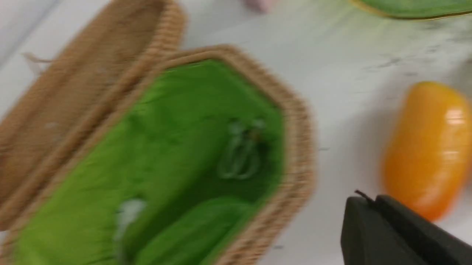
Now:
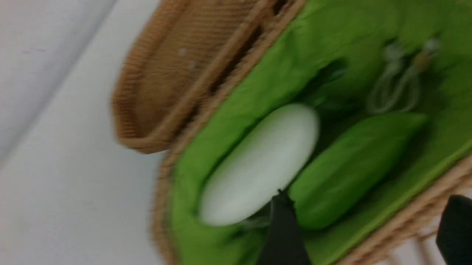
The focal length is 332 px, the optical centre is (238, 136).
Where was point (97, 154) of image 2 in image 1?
hidden
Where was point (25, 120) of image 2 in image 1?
out of view
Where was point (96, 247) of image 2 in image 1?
out of view
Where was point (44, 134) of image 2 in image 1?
out of view
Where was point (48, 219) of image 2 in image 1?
out of view
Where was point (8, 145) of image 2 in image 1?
out of view
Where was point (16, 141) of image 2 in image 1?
out of view
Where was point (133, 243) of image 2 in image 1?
out of view
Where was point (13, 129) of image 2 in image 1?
out of view
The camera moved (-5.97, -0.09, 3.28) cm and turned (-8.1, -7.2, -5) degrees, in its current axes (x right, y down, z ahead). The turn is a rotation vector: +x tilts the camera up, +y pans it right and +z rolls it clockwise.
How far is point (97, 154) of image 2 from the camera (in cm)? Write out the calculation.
Same point in image 1: hidden, so can't triangulate
Depth by eye ≈ 41.3 cm
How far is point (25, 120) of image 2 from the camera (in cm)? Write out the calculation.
Same point in image 1: out of view, so can't triangulate
Depth by eye ≈ 46.8 cm
